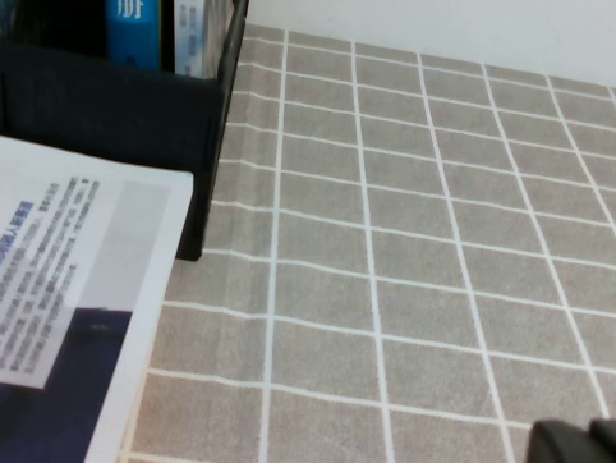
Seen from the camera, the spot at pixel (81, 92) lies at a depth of 0.31 m.
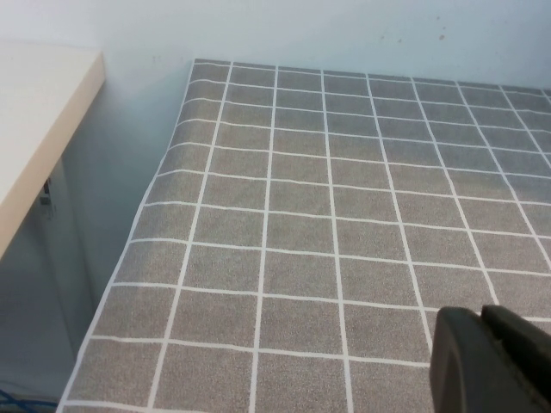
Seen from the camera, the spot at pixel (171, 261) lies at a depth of 0.35 m.
